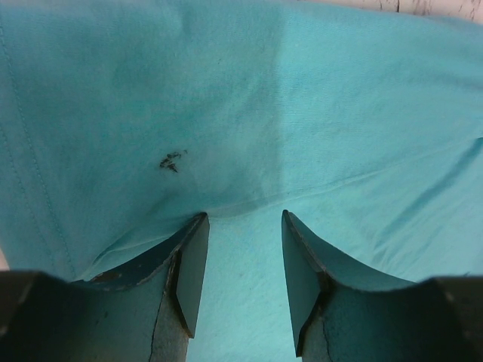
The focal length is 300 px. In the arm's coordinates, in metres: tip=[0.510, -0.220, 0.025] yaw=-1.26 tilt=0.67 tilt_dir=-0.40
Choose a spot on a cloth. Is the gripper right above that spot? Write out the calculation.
Cloth: pixel (337, 116)
Where the gripper would land: (236, 212)
Offset right in the picture ≈ 0.064 m
Offset up in the picture ≈ 0.045 m
Picture right, in the arm's axes = (cos(yaw), sin(yaw)) = (cos(-1.26), sin(-1.26)) = (0.306, -0.952)
Picture up, in the arm's axes = (-sin(yaw), cos(yaw)) = (0.952, 0.306)
Move = offset right × picture right + offset up × picture up = 0.064 × (0.306, -0.952) + 0.045 × (0.952, 0.306) = (0.062, -0.047) m
Target = tip + move = (0.510, -0.220) + (0.062, -0.047) = (0.572, -0.267) m
Distance to move = √(0.062² + (-0.047)²) = 0.078 m
Lined up (within 0.02 m)? 0.078 ≥ 0.02, so no
